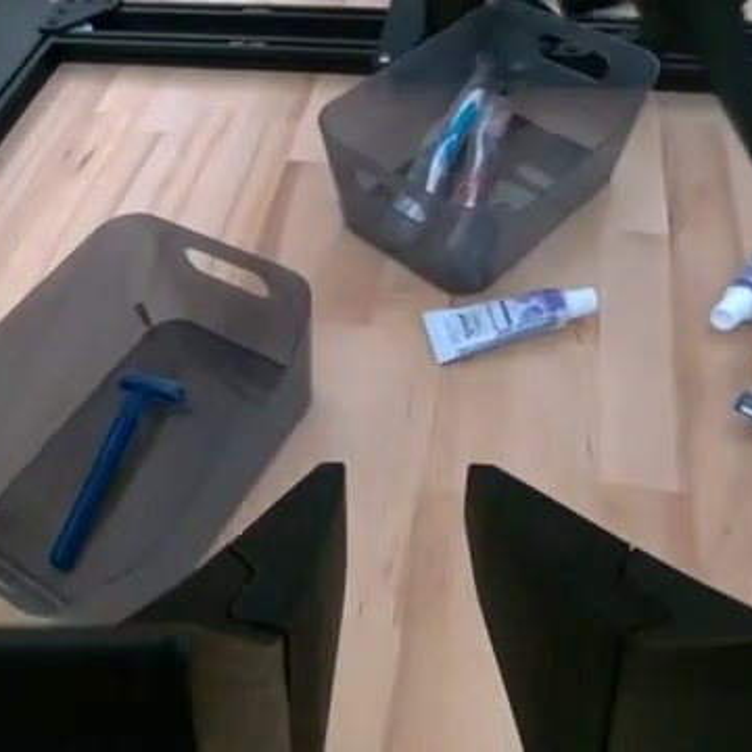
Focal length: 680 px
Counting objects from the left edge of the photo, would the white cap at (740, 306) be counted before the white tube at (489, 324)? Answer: no
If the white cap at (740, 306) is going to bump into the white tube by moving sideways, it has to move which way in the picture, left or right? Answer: left
